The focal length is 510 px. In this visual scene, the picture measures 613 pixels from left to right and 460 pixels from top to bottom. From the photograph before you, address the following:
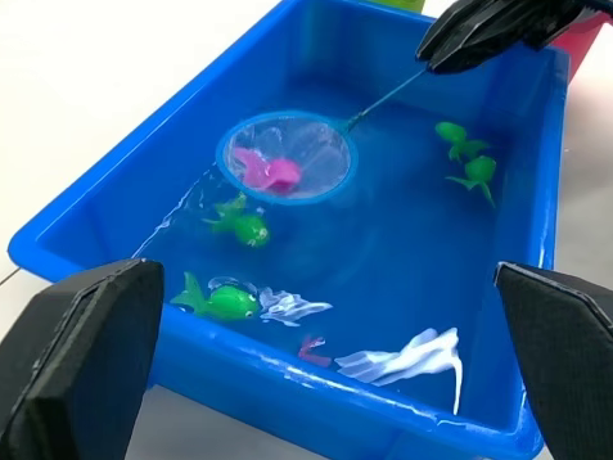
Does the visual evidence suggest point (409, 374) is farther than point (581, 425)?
Yes

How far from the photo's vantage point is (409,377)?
0.22m

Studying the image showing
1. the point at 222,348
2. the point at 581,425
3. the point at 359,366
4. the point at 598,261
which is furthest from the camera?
the point at 598,261

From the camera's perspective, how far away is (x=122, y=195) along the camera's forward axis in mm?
229

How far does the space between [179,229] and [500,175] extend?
0.21 meters

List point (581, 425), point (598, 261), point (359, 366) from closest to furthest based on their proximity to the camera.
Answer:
point (581, 425) → point (359, 366) → point (598, 261)

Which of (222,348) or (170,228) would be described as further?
(170,228)

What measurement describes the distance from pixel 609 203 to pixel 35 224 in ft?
1.15

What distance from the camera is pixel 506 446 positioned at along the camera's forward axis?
14.3 centimetres

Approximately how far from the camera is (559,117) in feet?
0.90

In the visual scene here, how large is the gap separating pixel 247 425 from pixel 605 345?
7.04 inches

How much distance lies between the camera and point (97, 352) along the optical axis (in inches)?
2.59

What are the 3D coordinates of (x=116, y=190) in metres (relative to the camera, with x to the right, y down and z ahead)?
(-0.084, -0.017, 0.223)

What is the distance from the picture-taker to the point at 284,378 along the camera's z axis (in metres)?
0.16

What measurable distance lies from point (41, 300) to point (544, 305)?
0.08 m

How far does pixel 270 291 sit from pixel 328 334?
36 millimetres

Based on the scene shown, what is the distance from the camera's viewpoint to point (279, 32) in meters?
0.34

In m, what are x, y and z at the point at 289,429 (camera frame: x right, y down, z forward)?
(-0.007, 0.081, 0.202)

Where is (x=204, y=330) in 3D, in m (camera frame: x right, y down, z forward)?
(-0.034, 0.033, 0.165)

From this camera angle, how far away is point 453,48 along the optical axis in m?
0.26

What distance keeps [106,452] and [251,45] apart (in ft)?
0.90

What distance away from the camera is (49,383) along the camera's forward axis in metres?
0.06

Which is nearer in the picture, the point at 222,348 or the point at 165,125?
the point at 222,348
